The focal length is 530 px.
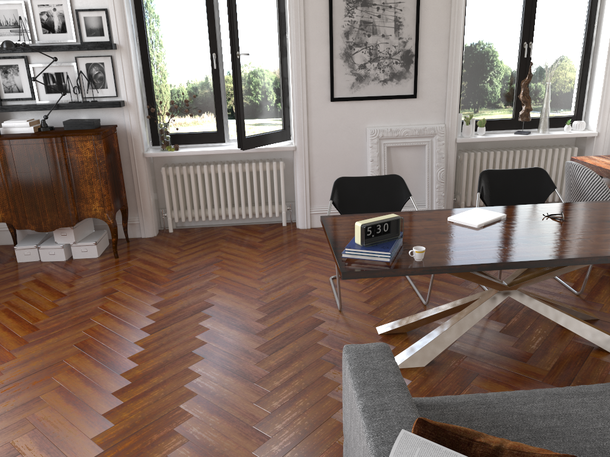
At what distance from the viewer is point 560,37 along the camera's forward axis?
18.4 feet

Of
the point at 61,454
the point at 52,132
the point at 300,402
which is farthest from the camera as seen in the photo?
the point at 52,132

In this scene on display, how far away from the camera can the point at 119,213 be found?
557 cm

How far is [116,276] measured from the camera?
15.3 feet

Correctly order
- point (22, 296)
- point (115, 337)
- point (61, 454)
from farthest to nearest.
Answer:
point (22, 296) → point (115, 337) → point (61, 454)

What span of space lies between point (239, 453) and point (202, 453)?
0.18 meters

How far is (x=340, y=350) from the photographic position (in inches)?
133

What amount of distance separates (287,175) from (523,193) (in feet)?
8.62

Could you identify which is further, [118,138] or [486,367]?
[118,138]

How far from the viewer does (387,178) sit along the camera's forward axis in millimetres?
4194

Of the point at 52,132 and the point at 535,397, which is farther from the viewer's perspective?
the point at 52,132

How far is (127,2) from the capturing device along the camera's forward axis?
501 cm

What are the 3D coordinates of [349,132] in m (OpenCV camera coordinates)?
(0.46, -1.12, 5.48)

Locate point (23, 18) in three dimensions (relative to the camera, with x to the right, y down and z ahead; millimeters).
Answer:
(-2598, -2050, 4874)

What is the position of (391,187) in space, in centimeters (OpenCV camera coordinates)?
(69, -42, 419)

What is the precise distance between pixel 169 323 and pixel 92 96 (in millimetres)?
2650

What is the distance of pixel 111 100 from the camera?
5195 millimetres

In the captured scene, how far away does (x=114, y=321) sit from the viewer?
3.85m

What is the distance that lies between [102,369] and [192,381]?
61 cm

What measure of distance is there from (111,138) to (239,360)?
2822 mm

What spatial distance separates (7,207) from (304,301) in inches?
115

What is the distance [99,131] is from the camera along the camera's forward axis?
471 centimetres

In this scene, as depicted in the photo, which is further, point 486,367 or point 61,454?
point 486,367
